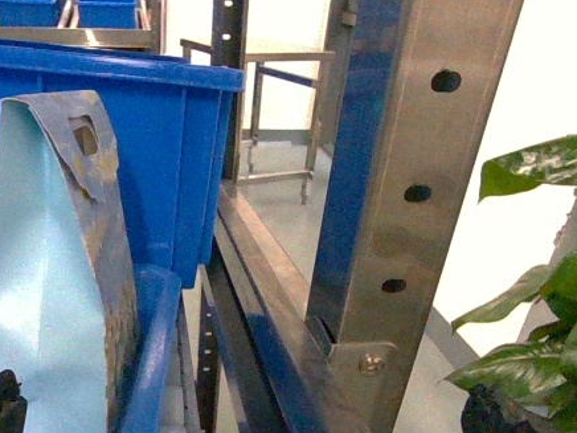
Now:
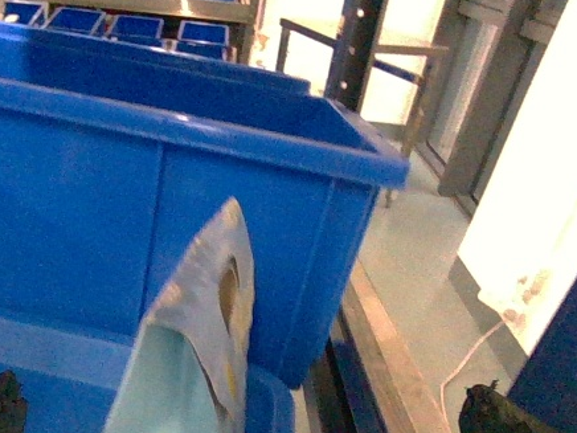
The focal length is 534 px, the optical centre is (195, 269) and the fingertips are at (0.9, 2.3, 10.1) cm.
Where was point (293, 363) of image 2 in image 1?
[181, 258]
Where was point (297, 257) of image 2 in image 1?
[167, 161]
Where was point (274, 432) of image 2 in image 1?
[163, 299]
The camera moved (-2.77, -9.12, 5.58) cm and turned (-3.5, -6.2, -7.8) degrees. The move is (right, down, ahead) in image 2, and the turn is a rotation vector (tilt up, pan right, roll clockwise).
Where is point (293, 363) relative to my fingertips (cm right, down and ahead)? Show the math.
Same point in image 1: (181, 258)
Lens distortion: small
Corrected for the turn = (181, 258) rotated by (3.5, 6.2, 7.8) degrees = (243, 227)
Shift in y = 227 − 363 = -136 px
Pixels from centre = 227 − 269 = -42 px
Depth = (focal length × move down − pixels from centre × move ahead) / shift = (534 × (-9.12) − (-42) × 5.58) / (-136) = (-4870.08 − (-234.36)) / (-136) = -4635.72 / (-136) = 34.1 cm
Right of the camera = (x − centre x) × depth / focal length = (293 − 195) × 34.1 / 534 = 6.3 cm
Down from the camera = (y − centre y) × depth / focal length = (363 − 269) × 34.1 / 534 = 6.0 cm
From the fingertips = (right, down, depth) − fingertips = (6.3, 6.0, 34.1) − (0.9, 2.3, 10.1) = (5.4, 3.7, 24.0) cm
Between the fingers? no
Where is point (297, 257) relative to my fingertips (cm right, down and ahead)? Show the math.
Same point in image 1: (167, 161)
Lens distortion: small
Corrected for the turn = (167, 161) rotated by (3.5, 6.2, 7.8) degrees = (242, 128)
Shift in y = 128 − 257 = -129 px
Pixels from centre = 128 − 269 = -141 px
Depth = (focal length × move down − pixels from centre × move ahead) / shift = (534 × (-9.12) − (-141) × 5.58) / (-129) = (-4870.08 − (-786.78)) / (-129) = -4083.3 / (-129) = 31.7 cm
Right of the camera = (x − centre x) × depth / focal length = (297 − 195) × 31.7 / 534 = 6.1 cm
Down from the camera = (y − centre y) × depth / focal length = (257 − 269) × 31.7 / 534 = -0.7 cm
From the fingertips = (right, down, depth) − fingertips = (6.1, -0.7, 31.7) − (0.9, 2.3, 10.1) = (5.2, -3.0, 21.6) cm
Between the fingers? no
